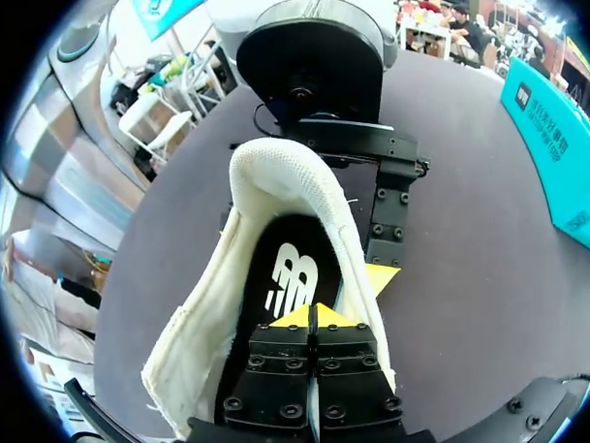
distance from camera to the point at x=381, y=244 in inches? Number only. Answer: 4.0
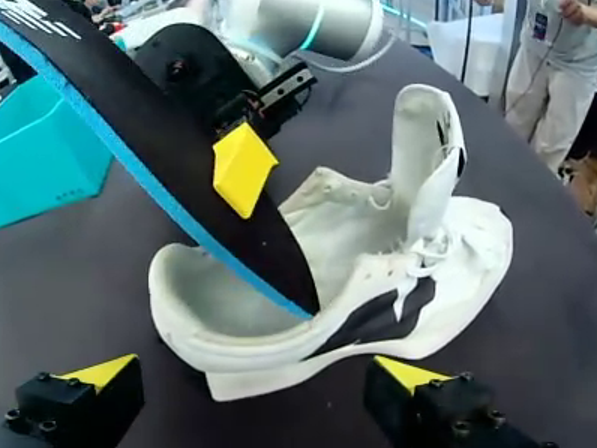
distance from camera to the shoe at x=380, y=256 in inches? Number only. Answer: 6.1
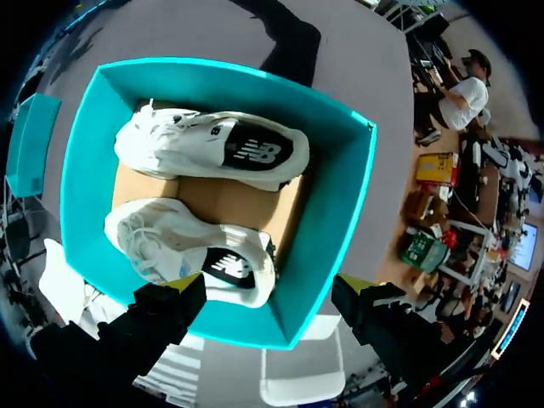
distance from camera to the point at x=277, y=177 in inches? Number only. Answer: 7.3
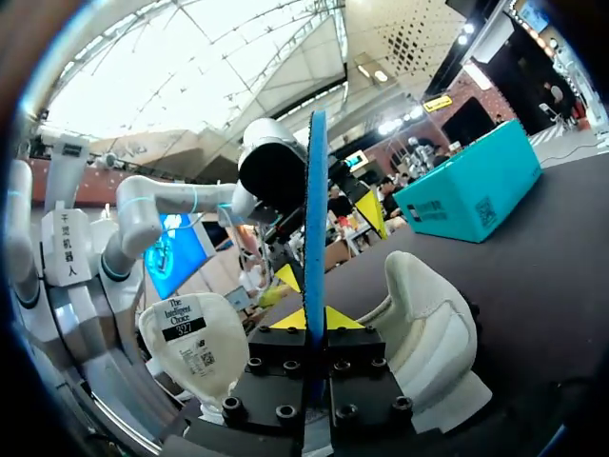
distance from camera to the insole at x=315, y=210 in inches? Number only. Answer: 3.1
